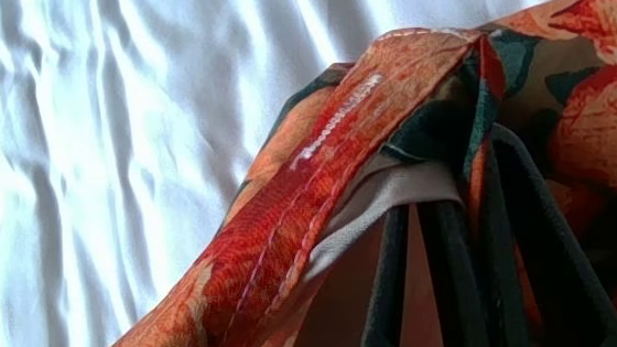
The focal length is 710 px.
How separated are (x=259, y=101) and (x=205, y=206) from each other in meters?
0.06

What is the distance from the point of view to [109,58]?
13.97 inches

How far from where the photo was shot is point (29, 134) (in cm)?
39.0

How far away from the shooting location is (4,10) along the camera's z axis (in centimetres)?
39.0

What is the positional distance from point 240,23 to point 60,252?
0.525 ft

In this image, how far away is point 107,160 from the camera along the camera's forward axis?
36.1 cm

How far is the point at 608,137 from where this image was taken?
0.651 feet

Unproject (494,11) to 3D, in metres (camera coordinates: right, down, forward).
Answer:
(0.069, -0.060, 0.255)

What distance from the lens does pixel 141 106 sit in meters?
0.35

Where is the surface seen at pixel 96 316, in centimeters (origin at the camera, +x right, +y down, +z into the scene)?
(-10.5, 7.2, 37.3)

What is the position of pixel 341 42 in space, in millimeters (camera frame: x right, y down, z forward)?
(14, -54, 290)

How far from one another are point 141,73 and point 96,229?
8.4cm

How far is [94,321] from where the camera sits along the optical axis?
1.227 ft

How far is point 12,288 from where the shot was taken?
0.40 m

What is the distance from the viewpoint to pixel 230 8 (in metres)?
0.32
